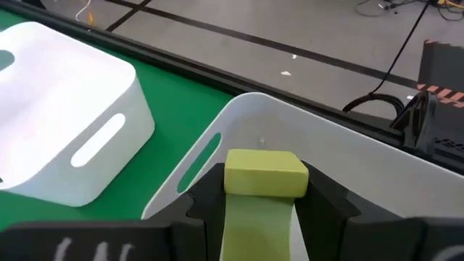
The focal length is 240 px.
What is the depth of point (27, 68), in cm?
27.5
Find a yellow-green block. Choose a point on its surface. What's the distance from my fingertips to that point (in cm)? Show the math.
Where the fingertips would meet: at (256, 171), depth: about 10.9 cm
Yellow-green block: at (266, 173), depth: about 8.4 cm
Ahead = object depth - fingertip depth = 8.4 - 10.9 = -2.5 cm
Right of the fingertips: about 0.1 cm
Down from the fingertips: about -0.3 cm
Straight-line distance = sqrt(ahead^2 + right^2 + down^2) = sqrt((-2.5)^2 + 0.1^2 + (-0.3)^2) = 2.5 cm
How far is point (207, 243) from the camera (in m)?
0.069
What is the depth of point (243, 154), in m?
0.101
